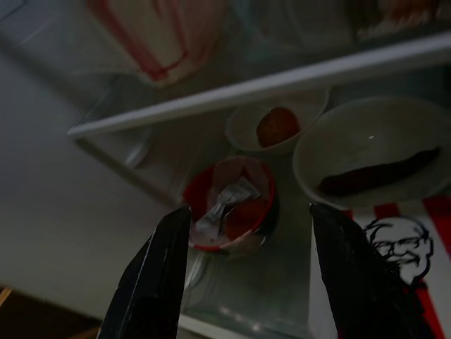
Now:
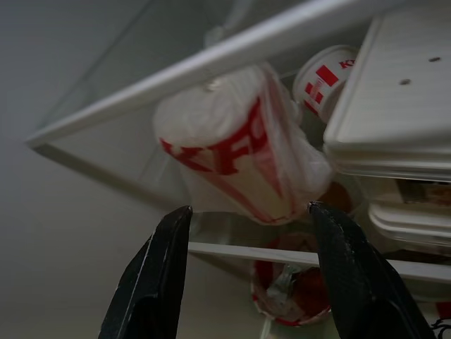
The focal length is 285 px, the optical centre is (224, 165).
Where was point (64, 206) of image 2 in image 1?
out of view
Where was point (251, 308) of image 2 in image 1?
hidden
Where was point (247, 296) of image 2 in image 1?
hidden
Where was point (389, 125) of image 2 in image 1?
out of view
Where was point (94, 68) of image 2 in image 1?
out of view
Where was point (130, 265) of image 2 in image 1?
on the gripper
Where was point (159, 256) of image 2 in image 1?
on the gripper
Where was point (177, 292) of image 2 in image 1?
on the gripper
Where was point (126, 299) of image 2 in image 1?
on the gripper
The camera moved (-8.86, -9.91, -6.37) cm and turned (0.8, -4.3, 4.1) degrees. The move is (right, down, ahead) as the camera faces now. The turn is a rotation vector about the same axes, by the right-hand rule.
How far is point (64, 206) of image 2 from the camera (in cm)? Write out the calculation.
Same point in image 1: out of view, so can't triangulate
Estimated depth ≈ 25.6 cm
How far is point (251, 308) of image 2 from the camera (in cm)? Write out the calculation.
Same point in image 1: hidden, so can't triangulate
Estimated depth ≈ 44.1 cm
